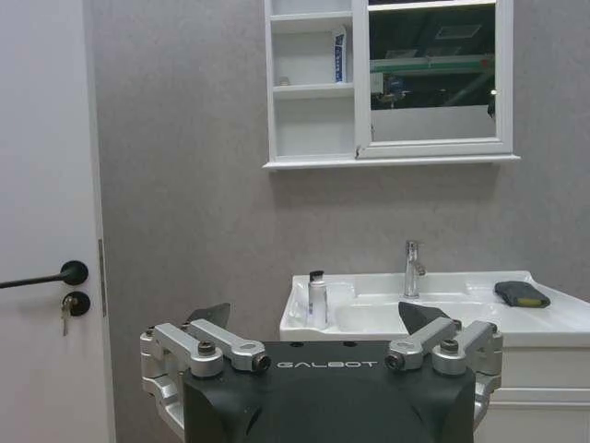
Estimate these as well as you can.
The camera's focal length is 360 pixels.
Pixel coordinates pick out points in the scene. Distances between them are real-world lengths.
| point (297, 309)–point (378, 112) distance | 62.7 cm |
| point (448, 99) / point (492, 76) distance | 13.9 cm |
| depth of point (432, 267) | 118.2 cm |
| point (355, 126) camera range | 106.9 cm |
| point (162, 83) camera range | 119.7 cm |
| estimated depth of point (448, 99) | 107.4 cm |
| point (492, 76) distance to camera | 105.4 cm |
